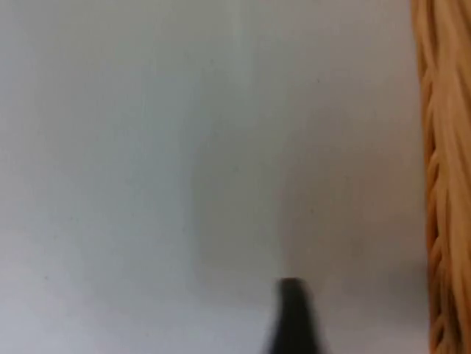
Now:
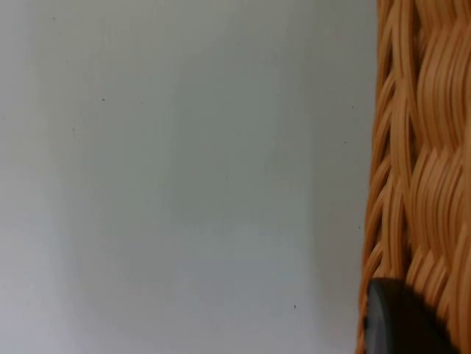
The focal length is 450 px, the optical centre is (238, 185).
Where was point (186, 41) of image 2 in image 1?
[115, 138]
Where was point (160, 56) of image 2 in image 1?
[70, 175]
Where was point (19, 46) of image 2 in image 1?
out of view
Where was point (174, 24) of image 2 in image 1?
[86, 113]
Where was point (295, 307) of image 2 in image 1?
out of view
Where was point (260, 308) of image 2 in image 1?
out of view
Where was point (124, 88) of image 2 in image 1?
[15, 243]
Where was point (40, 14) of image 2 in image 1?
out of view
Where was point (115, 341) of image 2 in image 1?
out of view
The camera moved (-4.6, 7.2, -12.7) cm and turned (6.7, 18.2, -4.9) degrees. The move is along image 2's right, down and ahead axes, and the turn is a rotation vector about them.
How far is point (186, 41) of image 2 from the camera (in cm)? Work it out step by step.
Match in image 1: (115, 138)
Lens distortion: small
With the camera's turn undone = (115, 138) rotated by (-6.7, -18.2, 4.9) degrees = (-55, 169)
Parallax in x = -55 − 186 = -241 px
Pixels from centre = -55 − 238 = -293 px
Depth = (focal length × move right − pixels from centre × move ahead) ÷ parallax = (450 × (-4.6) − (-293) × (-12.7)) ÷ (-241) = (-2070 − 3721.1) ÷ (-241) = -5791.1 ÷ (-241) = 24.0 cm
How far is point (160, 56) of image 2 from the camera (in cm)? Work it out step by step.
Match in image 1: (70, 175)
Lens distortion: small
With the camera's turn undone = (70, 175) rotated by (-6.7, -18.2, 4.9) degrees = (-123, 207)
Parallax in x = -123 − 160 = -283 px
Pixels from centre = -123 − 238 = -361 px
Depth = (focal length × move right − pixels from centre × move ahead) ÷ parallax = (450 × (-4.6) − (-361) × (-12.7)) ÷ (-283) = (-2070 − 4584.7) ÷ (-283) = -6654.7 ÷ (-283) = 23.5 cm
